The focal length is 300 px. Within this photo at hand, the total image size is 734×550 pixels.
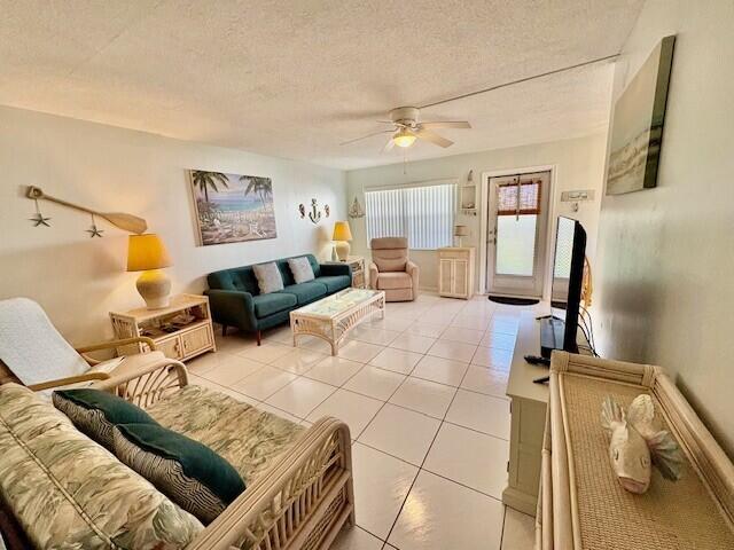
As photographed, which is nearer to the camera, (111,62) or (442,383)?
(111,62)

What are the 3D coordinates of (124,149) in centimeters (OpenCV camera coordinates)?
(-224, -116, 277)

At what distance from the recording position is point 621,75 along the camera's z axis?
173cm

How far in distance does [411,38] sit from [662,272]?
1547 millimetres

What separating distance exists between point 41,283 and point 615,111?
164 inches

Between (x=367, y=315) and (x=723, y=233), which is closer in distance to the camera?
(x=723, y=233)

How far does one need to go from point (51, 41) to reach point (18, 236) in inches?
61.8

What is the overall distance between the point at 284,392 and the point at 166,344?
1.25m

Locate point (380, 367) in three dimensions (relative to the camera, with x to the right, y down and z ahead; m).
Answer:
(0.12, 0.82, 2.66)

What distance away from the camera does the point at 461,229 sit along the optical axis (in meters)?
4.61

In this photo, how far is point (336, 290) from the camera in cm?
437

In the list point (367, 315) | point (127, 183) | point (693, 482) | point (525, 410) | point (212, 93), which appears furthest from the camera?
point (367, 315)

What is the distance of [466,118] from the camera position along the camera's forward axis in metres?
2.88

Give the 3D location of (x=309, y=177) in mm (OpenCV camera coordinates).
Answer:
(-949, -1606, 4898)

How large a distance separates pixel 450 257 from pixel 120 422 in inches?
170

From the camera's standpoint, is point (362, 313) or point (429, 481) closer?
point (429, 481)

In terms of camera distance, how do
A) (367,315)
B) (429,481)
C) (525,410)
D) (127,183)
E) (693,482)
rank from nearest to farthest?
(693,482) < (525,410) < (429,481) < (127,183) < (367,315)

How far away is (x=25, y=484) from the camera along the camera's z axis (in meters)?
0.68

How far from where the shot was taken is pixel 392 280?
4.56m

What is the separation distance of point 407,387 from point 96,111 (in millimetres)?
3259

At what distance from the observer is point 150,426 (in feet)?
2.99

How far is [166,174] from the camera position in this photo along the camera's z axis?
3105 mm

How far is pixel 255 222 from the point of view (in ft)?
13.2
